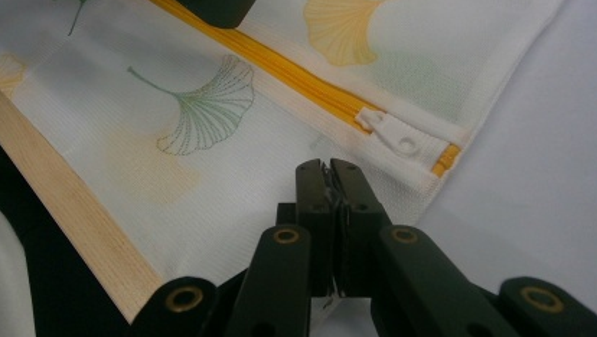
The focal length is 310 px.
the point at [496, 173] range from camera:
108 mm
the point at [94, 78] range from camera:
172 mm
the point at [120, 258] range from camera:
137 mm
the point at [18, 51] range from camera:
190 mm
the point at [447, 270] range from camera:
59 mm
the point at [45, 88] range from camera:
175 mm
